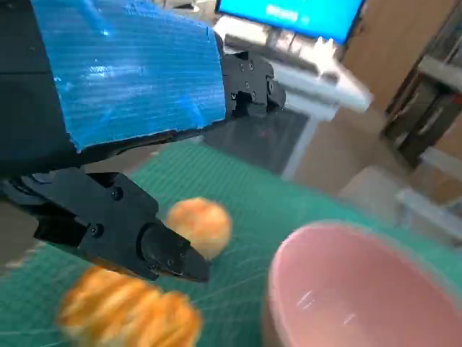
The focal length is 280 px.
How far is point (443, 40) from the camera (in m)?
3.076
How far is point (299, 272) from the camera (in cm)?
30.3
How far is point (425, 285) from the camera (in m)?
0.282
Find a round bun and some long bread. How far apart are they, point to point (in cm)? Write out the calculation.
Round bun: at (201, 225), depth ~ 31.3 cm
Long bread: at (129, 319), depth ~ 21.6 cm
Gap in the image plane ~ 7.1 cm
Depth gap = 31.3 - 21.6 = 9.7 cm
Total distance = sqrt(gap in the image plane**2 + depth gap**2) = sqrt(7.1**2 + 9.7**2) = 12.0 cm
